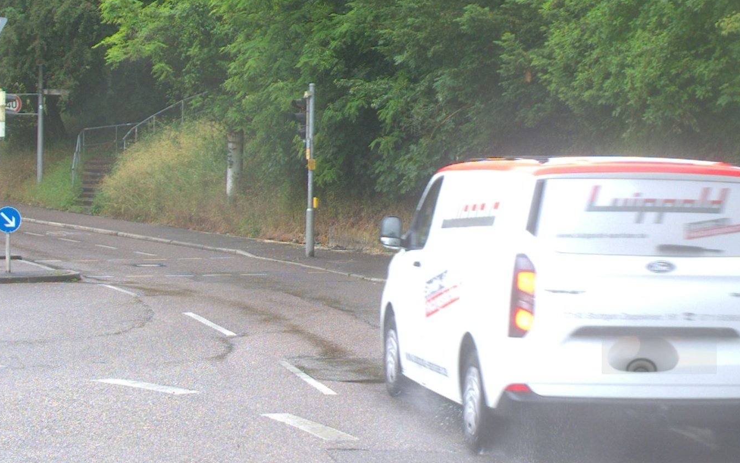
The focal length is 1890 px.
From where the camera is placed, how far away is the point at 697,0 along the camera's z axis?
22.4 metres

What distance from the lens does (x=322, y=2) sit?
3836cm

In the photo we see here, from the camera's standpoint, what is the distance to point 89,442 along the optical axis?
12.7m

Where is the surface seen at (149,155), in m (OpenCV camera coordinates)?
(-5.82, -1.98, 49.71)

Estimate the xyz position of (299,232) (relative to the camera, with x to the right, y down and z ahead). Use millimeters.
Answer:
(-1530, 29, 40950)

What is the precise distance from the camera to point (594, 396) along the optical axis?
10979 mm

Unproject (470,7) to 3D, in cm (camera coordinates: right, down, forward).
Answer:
(149, -331, 2822)

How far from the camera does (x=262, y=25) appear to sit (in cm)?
3859

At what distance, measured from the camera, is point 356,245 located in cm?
3910

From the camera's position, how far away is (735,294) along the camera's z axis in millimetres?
11022

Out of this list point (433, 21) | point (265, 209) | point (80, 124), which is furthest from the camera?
point (80, 124)

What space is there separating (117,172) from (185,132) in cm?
348

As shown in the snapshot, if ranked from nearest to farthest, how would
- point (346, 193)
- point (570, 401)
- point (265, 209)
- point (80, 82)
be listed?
point (570, 401) → point (346, 193) → point (265, 209) → point (80, 82)

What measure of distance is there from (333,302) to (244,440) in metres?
13.9

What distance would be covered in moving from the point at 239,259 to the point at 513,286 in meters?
25.3

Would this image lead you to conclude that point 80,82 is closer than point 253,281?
No

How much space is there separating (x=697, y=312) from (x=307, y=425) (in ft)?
12.2

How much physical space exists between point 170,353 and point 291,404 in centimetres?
479

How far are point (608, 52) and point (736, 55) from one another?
288 centimetres

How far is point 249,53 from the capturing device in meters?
38.8

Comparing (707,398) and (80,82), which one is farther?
(80,82)

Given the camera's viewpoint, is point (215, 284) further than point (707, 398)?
Yes

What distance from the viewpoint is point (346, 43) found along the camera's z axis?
36.7m
